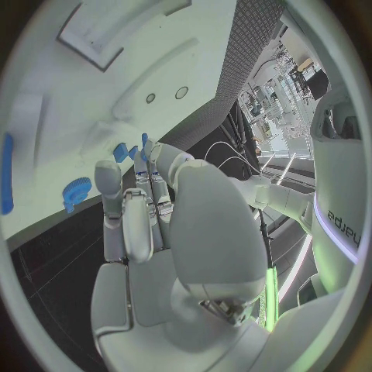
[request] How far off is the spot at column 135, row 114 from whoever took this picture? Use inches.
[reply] 5 in
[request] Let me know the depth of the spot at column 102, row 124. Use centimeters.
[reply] 9 cm
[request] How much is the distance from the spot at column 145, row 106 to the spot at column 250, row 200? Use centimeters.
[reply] 44 cm
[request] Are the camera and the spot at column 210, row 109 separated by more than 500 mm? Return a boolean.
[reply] false
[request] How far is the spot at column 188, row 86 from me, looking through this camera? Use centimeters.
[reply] 13 cm
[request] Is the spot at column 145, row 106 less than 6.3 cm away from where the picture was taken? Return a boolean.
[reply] false
